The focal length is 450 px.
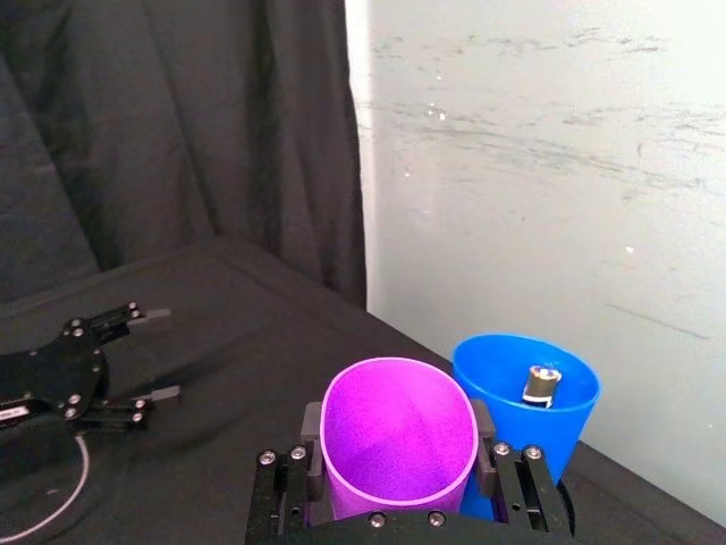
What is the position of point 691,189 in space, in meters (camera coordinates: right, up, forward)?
(0.371, 0.095, 0.499)

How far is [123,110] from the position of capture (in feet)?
2.20

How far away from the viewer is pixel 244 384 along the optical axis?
0.47m

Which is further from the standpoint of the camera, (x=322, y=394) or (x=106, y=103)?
(x=106, y=103)

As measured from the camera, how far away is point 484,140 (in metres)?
0.68

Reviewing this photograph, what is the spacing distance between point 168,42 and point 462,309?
667 millimetres

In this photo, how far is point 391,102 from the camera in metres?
0.81

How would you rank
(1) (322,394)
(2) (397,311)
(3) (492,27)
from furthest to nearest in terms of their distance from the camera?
(2) (397,311)
(3) (492,27)
(1) (322,394)

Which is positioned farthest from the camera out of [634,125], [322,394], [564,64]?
[564,64]

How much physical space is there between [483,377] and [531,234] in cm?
50.8

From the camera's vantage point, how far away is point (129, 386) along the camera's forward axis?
47.9 cm

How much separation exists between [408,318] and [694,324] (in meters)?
0.55

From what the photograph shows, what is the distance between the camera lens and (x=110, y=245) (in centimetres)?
73.4

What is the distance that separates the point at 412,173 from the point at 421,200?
0.05m

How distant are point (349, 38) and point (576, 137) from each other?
1.443 ft

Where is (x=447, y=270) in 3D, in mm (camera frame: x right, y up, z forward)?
(163, 4, 855)

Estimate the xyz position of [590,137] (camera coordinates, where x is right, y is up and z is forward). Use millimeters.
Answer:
(289, 171, 562)

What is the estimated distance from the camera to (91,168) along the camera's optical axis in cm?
67.3

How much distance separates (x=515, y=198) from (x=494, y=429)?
590 millimetres

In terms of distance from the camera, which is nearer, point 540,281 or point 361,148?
point 540,281

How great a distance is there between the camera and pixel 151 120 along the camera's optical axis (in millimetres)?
695

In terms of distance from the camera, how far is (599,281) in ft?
2.05

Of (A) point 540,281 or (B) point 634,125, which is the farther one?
(A) point 540,281
